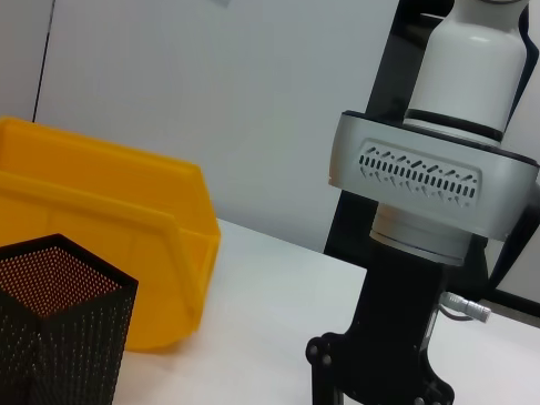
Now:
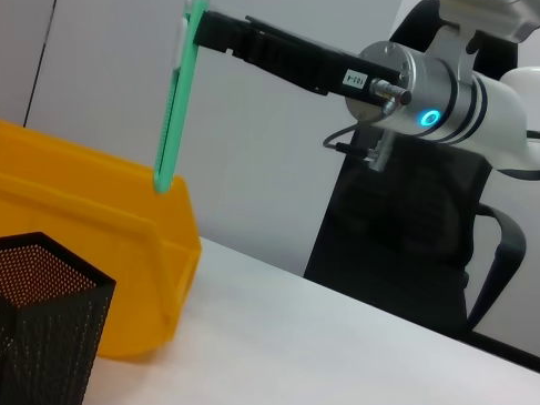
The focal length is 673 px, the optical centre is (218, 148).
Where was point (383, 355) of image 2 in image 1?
hidden
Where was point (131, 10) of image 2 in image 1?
out of view
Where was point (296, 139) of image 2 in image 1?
[309, 115]
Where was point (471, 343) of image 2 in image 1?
[493, 300]
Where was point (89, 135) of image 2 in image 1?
[99, 123]
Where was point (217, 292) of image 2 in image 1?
[239, 275]
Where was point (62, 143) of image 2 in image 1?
[74, 137]
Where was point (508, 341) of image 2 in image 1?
[530, 296]
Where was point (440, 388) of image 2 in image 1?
[469, 360]
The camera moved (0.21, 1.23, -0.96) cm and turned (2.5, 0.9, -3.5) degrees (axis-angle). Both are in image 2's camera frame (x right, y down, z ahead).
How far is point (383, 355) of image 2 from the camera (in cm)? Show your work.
Same point in image 1: hidden, so can't triangulate
Depth: about 65.9 cm
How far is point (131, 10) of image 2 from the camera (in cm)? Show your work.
Same point in image 1: out of view, so can't triangulate
Depth: about 82.2 cm
